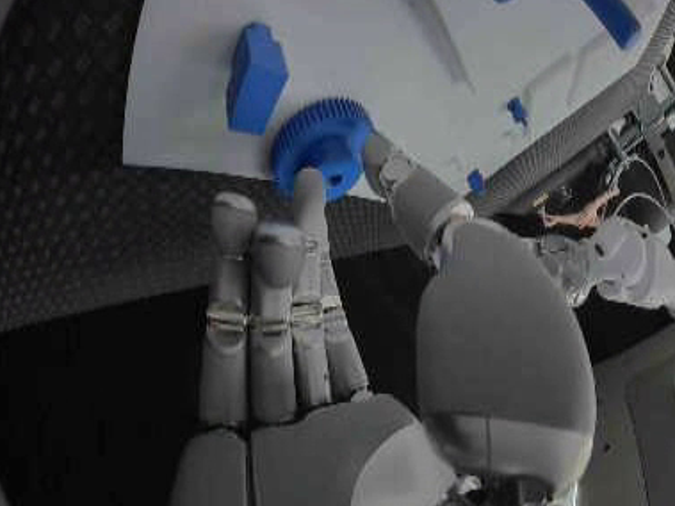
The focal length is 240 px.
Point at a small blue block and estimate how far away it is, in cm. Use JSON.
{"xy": [257, 79], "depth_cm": 5.4}
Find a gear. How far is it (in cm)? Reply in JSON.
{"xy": [323, 148], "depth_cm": 11.1}
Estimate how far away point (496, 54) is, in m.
0.115
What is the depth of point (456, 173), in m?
0.269
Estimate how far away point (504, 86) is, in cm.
15.1
